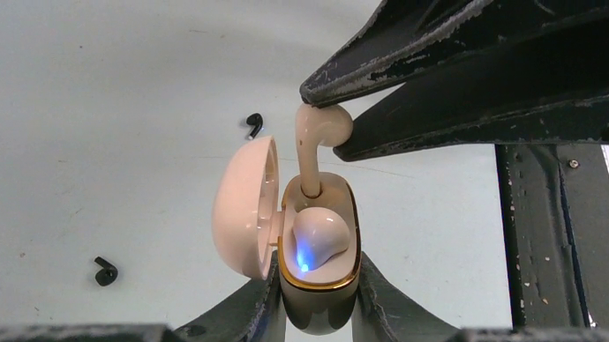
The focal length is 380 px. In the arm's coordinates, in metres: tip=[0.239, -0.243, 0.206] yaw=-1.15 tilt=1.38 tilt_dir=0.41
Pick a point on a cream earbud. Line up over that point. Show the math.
Cream earbud: at (319, 226)
Going straight down, the gripper lands at: (322, 260)
Error right in the image ≈ -0.003 m
Error up in the image ≈ -0.011 m (measured in the arm's xy plane; from this camera angle, the point appears above the landing spot)
Image right, in the arm's axes = (cos(yaw), sin(yaw)) = (cos(-1.15), sin(-1.15)) = (0.408, -0.913)
Image up, in the arm's axes = (-sin(yaw), cos(yaw)) = (0.913, 0.408)
Move = error right · image right + error up · image up = -0.003 · (0.408, -0.913) + (-0.011) · (0.913, 0.408) = (-0.011, -0.002) m
New position = tip + move = (0.239, -0.243) + (-0.011, -0.002) = (0.228, -0.245) m
Length of the move = √((-0.011)² + (-0.002)²) = 0.011 m
Lined up to begin with (within 0.02 m)? 0.011 < 0.02, so yes
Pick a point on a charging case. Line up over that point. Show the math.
Charging case: at (252, 226)
Going straight down, the gripper lands at: (322, 260)
Error right in the image ≈ -0.018 m
Error up in the image ≈ -0.016 m (measured in the arm's xy plane; from this camera angle, the point appears above the landing spot)
Image right, in the arm's axes = (cos(yaw), sin(yaw)) = (cos(-1.15), sin(-1.15)) = (0.408, -0.913)
Image up, in the arm's axes = (-sin(yaw), cos(yaw)) = (0.913, 0.408)
Move = error right · image right + error up · image up = -0.018 · (0.408, -0.913) + (-0.016) · (0.913, 0.408) = (-0.022, 0.010) m
New position = tip + move = (0.239, -0.243) + (-0.022, 0.010) = (0.217, -0.233) m
Length of the move = √((-0.022)² + 0.010²) = 0.024 m
Lined up to begin with (within 0.02 m)? 0.024 ≥ 0.02, so no
